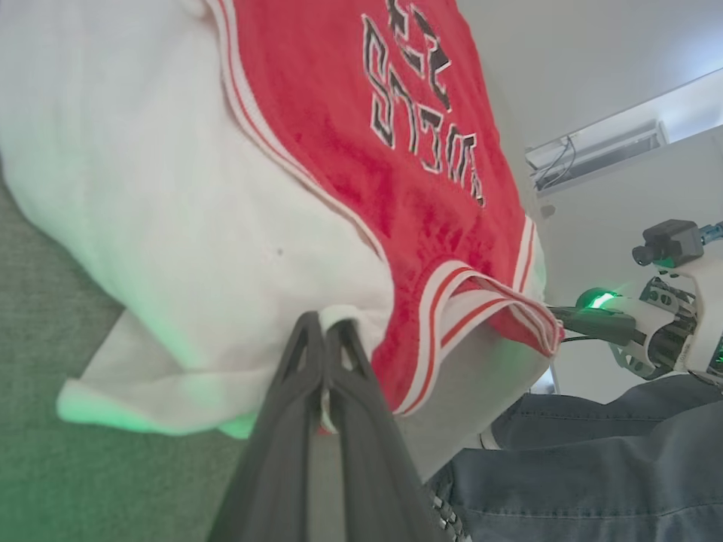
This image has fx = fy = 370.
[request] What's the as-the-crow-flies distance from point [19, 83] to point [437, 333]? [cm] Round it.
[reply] about 18cm
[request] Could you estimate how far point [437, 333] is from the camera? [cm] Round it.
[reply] about 19cm
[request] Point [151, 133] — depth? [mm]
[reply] about 96mm
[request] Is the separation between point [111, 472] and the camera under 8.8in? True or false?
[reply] true
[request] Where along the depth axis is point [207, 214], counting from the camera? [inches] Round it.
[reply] about 4in
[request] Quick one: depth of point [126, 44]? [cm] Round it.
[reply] about 10cm
